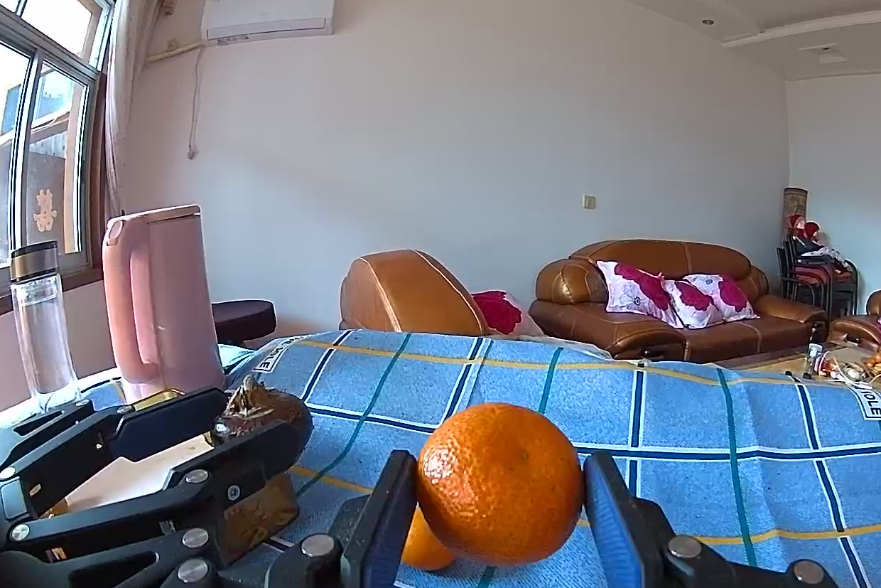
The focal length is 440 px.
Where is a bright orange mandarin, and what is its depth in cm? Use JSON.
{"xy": [499, 483], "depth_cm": 10.1}
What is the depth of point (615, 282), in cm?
239.2
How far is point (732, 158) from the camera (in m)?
3.161
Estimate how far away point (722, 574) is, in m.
0.061
